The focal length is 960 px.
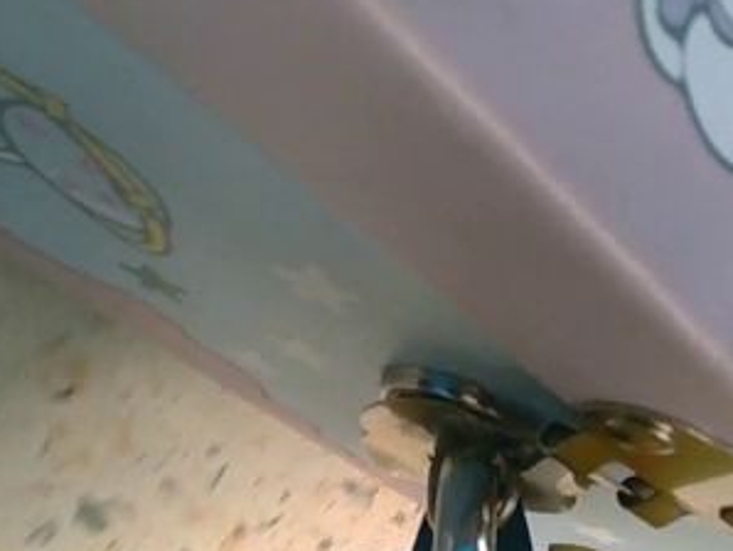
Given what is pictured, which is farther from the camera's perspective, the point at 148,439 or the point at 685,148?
the point at 148,439

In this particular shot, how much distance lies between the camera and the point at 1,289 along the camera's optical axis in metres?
0.117

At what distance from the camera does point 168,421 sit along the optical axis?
13.0 centimetres

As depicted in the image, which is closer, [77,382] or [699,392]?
[699,392]

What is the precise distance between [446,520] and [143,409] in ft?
0.222

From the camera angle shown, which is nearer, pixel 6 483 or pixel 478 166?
pixel 478 166

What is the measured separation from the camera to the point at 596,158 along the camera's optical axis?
4.8 cm

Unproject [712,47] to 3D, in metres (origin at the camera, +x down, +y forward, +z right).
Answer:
(-0.014, 0.055, 0.021)

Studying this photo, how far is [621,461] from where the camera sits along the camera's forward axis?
70mm

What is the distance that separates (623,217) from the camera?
0.163 ft

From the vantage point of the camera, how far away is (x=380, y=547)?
0.490 ft

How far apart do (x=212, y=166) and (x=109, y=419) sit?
7.6 centimetres

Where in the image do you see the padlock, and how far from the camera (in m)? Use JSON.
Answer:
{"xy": [458, 520], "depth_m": 0.069}

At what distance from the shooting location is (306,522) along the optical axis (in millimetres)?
142

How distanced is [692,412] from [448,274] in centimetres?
1.9

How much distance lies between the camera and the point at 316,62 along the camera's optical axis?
4.4cm

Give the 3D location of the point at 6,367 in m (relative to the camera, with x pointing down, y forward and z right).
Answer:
(0.011, 0.118, -0.043)
